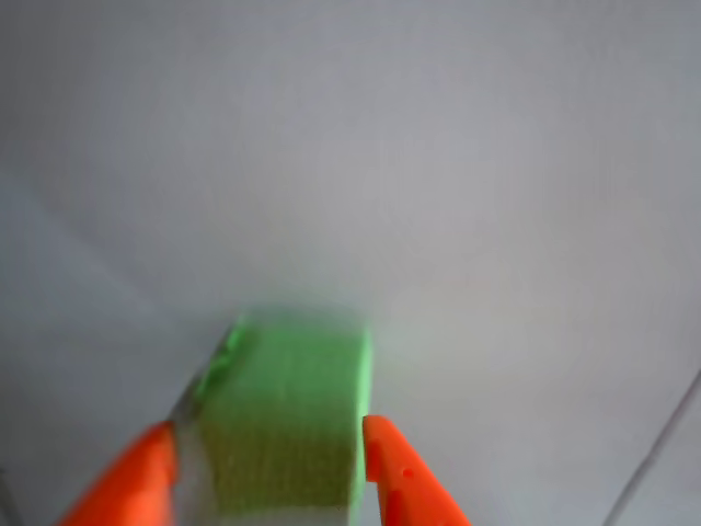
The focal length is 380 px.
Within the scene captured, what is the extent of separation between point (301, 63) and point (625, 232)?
0.307 ft

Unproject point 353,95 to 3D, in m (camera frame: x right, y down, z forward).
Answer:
(0.001, -0.042, 0.094)

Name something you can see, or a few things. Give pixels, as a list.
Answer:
- colored block [290,407]

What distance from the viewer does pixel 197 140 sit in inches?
4.06

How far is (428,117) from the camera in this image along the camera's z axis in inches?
3.68

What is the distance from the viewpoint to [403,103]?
0.305 feet

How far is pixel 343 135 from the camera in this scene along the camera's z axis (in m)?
0.098

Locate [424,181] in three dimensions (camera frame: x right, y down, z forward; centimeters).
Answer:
(2.0, -2.3, 10.0)

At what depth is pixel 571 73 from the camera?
0.287 ft

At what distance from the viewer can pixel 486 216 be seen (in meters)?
0.101

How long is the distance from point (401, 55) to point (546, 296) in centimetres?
7.5

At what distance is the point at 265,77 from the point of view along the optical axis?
9.5 cm

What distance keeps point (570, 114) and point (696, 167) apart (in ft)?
0.116

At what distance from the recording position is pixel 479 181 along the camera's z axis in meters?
0.098
